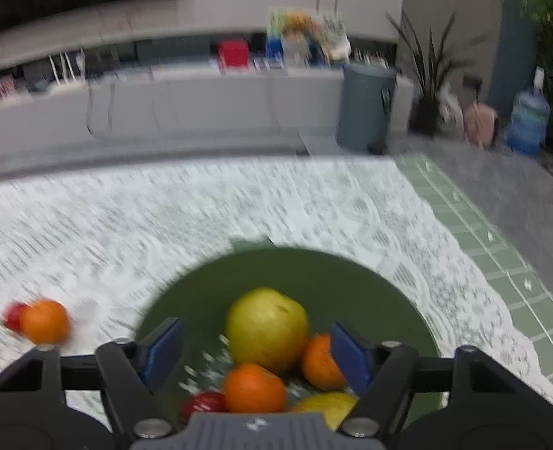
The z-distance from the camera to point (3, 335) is 0.272 metres.
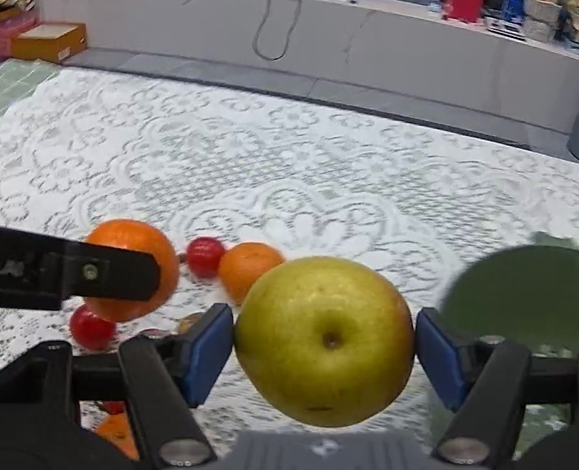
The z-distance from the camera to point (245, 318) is 0.139 metres.
